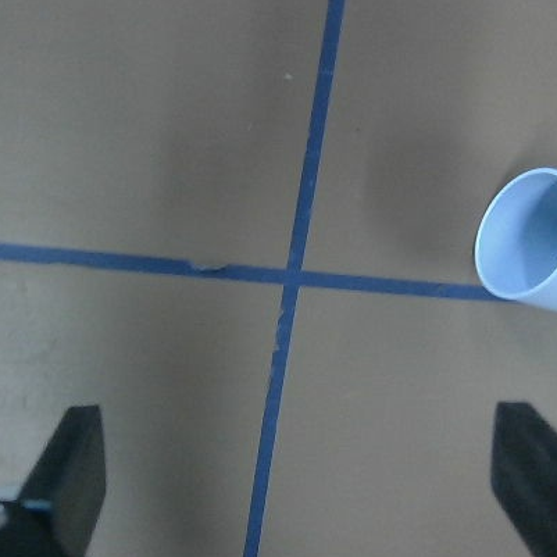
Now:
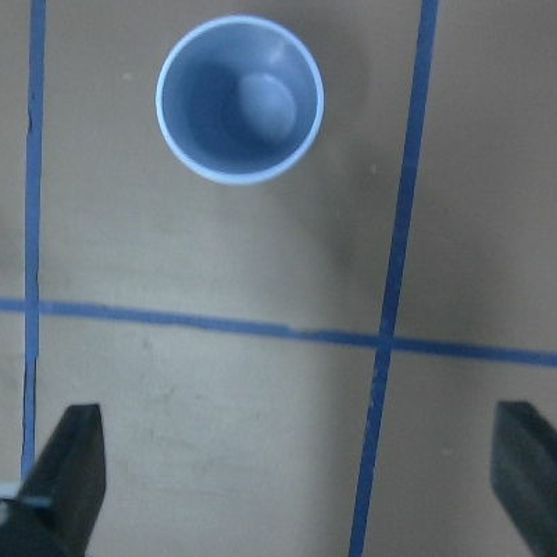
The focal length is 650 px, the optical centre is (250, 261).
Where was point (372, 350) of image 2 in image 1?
[279, 287]
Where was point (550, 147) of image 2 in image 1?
[455, 77]
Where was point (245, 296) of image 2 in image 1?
[142, 228]
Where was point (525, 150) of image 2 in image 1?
[433, 78]
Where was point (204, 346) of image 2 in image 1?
[93, 288]
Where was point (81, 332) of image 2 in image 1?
out of view
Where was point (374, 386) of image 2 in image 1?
[281, 327]
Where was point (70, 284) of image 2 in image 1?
out of view
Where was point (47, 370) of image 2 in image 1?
out of view
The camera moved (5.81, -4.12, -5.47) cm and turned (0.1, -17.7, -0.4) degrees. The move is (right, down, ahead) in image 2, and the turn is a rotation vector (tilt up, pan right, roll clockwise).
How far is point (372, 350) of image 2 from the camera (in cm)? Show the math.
In image 1: (279, 287)
Lens distortion: small
Corrected for the turn = (279, 287) rotated by (-0.1, 17.7, 0.4) degrees = (490, 291)
Parallax in x = 490 - 372 = 118 px
Pixels from centre = 490 - 250 = 240 px
Depth = (focal length * move right - pixels from centre * move ahead) / parallax = (650 * 5.81 - 240 * (-5.47)) / 118 = (3776.5 - (-1312.8)) / 118 = 5089.3 / 118 = 43.1 cm
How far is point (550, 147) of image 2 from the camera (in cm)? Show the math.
In image 1: (455, 77)
Lens distortion: small
Corrected for the turn = (455, 77) rotated by (-0.1, 17.7, 0.4) degrees = (710, 50)
Parallax in x = 710 - 550 = 160 px
Pixels from centre = 710 - 250 = 460 px
Depth = (focal length * move right - pixels from centre * move ahead) / parallax = (650 * 5.81 - 460 * (-5.47)) / 160 = (3776.5 - (-2516.2)) / 160 = 6292.7 / 160 = 39.3 cm
